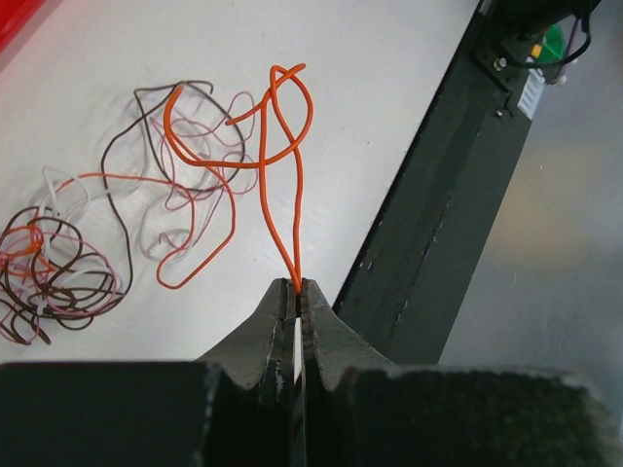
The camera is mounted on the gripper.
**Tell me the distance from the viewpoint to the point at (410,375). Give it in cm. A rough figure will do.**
3

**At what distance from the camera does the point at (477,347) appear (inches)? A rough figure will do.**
18

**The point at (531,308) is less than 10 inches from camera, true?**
no

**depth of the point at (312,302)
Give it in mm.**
116

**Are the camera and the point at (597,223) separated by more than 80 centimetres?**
no

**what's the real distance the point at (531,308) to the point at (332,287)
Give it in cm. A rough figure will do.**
27

